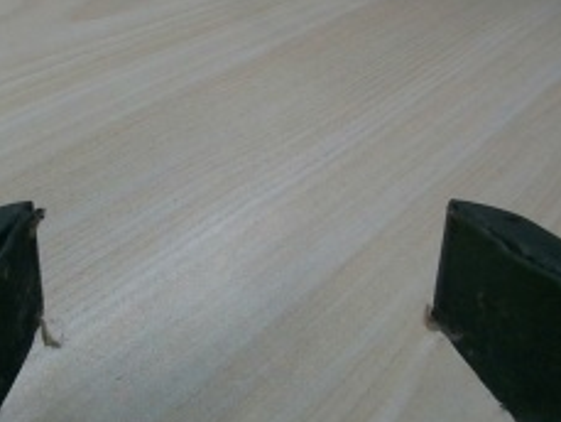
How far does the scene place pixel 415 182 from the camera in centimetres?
19.1

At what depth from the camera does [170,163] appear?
16.4 cm

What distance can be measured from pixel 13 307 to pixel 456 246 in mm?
73

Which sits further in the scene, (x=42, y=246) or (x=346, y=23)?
(x=346, y=23)

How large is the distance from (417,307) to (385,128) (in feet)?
0.236

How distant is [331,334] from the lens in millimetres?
147

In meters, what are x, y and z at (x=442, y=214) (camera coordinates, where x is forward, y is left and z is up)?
(0.186, -0.052, -0.001)

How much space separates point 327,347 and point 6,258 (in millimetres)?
92

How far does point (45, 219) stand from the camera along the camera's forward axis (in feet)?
0.458

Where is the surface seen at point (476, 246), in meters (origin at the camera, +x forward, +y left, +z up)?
(0.090, -0.031, -0.006)

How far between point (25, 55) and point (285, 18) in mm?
110

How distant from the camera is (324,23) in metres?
0.234

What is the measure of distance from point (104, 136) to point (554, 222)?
0.157 meters

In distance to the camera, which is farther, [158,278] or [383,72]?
[383,72]

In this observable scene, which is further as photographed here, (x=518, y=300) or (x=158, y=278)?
(x=158, y=278)

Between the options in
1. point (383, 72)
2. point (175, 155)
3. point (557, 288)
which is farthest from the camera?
point (383, 72)

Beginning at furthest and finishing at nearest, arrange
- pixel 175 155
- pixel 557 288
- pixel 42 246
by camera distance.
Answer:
1. pixel 175 155
2. pixel 42 246
3. pixel 557 288

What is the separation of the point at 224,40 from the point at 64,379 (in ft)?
0.465

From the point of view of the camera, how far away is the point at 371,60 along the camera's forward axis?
22.7cm

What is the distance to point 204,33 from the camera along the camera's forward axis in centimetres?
20.7

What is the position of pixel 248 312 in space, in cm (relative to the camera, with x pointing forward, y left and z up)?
(14.3, 0.9, -2.7)

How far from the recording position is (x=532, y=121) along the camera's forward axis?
23.3 centimetres

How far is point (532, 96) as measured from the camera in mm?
244
